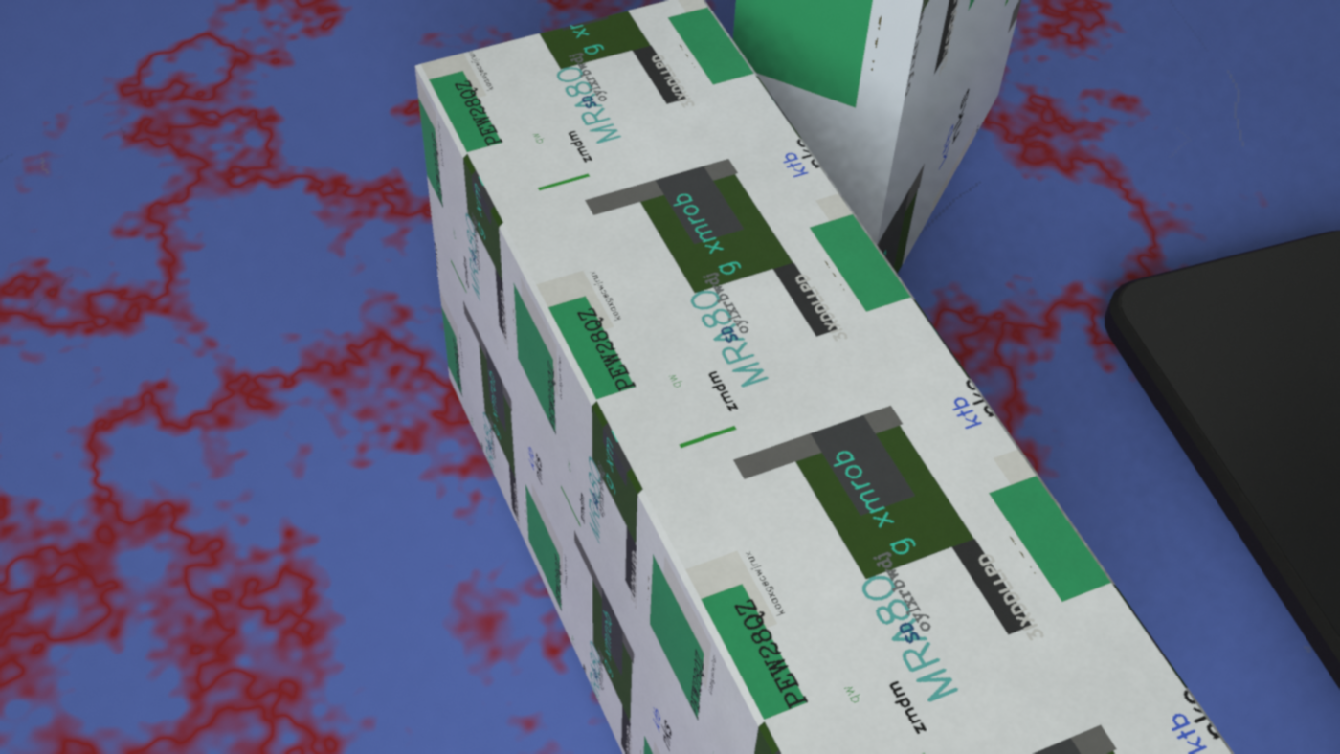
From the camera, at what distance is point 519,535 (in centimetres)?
32.9

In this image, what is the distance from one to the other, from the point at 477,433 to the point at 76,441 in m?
0.081

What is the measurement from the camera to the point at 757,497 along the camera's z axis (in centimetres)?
23.1

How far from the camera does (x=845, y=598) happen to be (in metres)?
0.222

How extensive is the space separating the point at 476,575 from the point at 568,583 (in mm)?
31

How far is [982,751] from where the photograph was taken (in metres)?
0.208

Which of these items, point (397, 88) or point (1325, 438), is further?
point (397, 88)

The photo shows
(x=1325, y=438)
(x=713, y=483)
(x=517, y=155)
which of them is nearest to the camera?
(x=713, y=483)

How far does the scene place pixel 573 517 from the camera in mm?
277

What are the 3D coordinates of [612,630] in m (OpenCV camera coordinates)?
(-0.010, 0.042, 0.276)

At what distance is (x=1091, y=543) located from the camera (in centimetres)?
33.3

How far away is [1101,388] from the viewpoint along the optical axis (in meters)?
0.358

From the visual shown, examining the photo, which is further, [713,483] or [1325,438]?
[1325,438]

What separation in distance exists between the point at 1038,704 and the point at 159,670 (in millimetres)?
170

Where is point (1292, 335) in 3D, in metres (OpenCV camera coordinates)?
(0.133, -0.009, 0.358)

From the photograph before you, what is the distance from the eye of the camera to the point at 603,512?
255 mm

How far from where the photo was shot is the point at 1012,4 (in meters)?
0.381

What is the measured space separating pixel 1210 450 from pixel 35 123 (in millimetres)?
276

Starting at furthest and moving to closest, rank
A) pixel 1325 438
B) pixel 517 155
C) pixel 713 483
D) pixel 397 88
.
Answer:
pixel 397 88
pixel 1325 438
pixel 517 155
pixel 713 483

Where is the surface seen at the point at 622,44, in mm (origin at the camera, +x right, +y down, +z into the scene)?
(-8, -58, 290)

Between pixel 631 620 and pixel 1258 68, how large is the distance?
25.4cm

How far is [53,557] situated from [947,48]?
19.9cm
